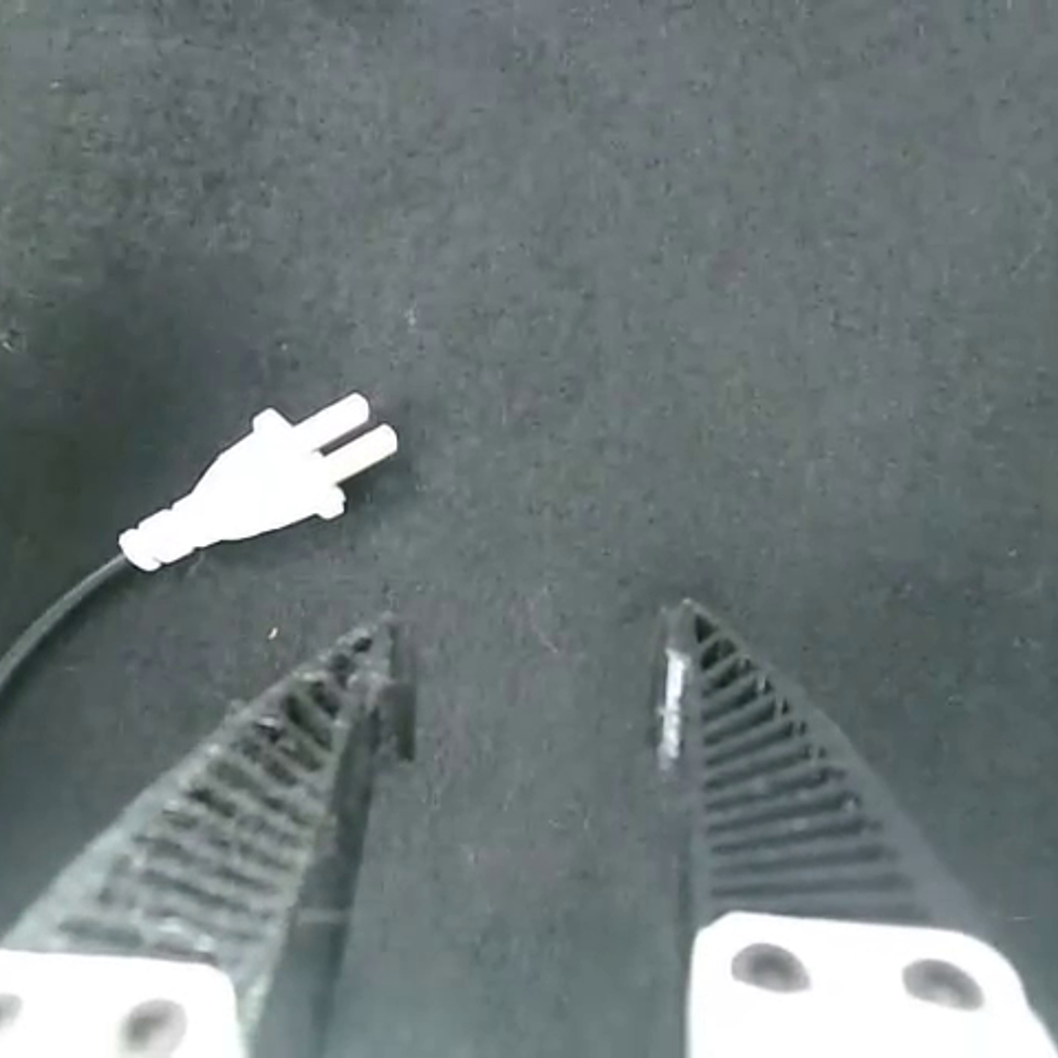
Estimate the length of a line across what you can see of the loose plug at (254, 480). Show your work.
Real size ~ 1.8 cm
Endpoints: (242, 437), (269, 530)
Apparent size = sqrt((269 - 242)**2 + (530 - 437)**2) = 97 px
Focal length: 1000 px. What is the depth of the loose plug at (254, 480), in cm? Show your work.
Depth = focal length * real size / apparent size = 1000 * 1.8 / 97 = 18.6 cm
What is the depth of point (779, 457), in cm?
19.4
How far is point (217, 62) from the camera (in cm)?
19.9
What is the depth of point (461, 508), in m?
0.19
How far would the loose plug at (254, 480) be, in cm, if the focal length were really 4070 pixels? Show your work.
Depth = focal length * real size / apparent size = 4070 * 1.8 / 97 = 75.5 cm
